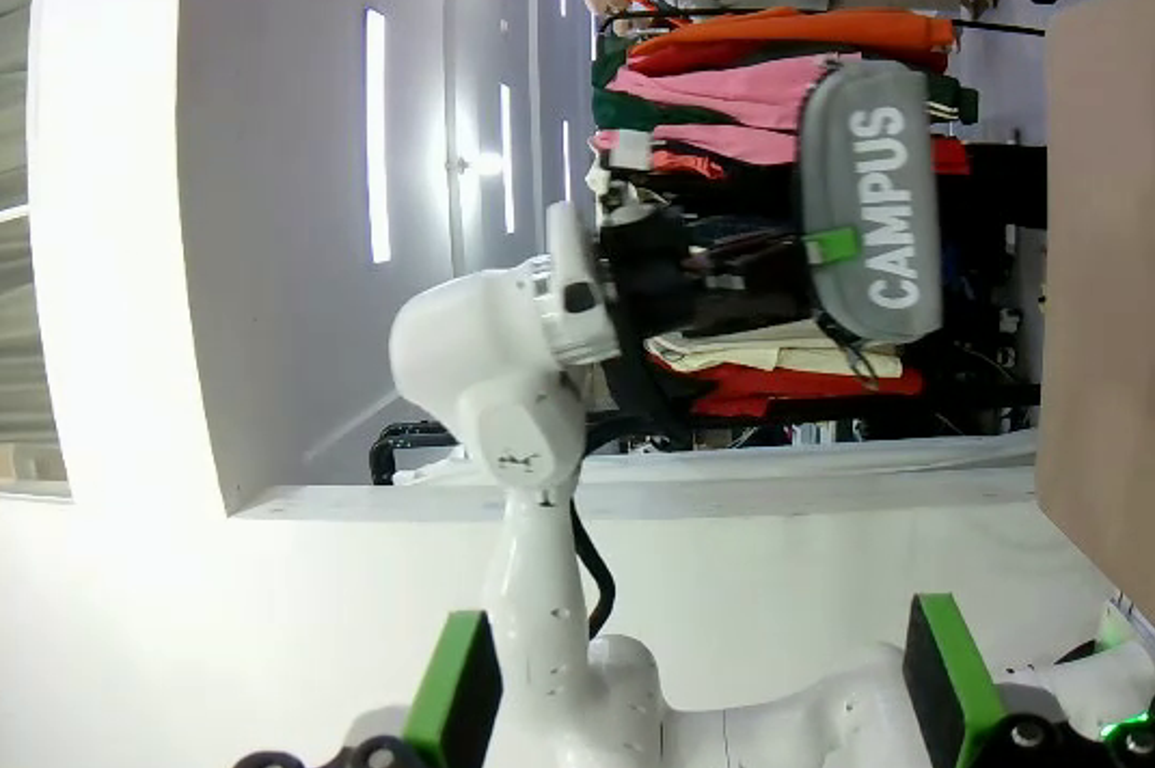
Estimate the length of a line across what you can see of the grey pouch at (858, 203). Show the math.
Real size ≈ 10.0 cm
Endpoints: (797, 208), (935, 198)
Apparent size = √((935 - 797)² + (208 - 198)²) = 138 px
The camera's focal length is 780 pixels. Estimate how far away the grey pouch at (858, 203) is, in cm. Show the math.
Distance = focal length · real size / apparent size = 780 · 10.0 / 138 = 56.5 cm
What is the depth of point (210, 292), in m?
1.839
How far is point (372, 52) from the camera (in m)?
2.863
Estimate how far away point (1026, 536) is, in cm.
190.3
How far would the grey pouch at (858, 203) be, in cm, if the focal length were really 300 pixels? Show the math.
Distance = focal length · real size / apparent size = 300 · 10.0 / 138 = 21.7 cm
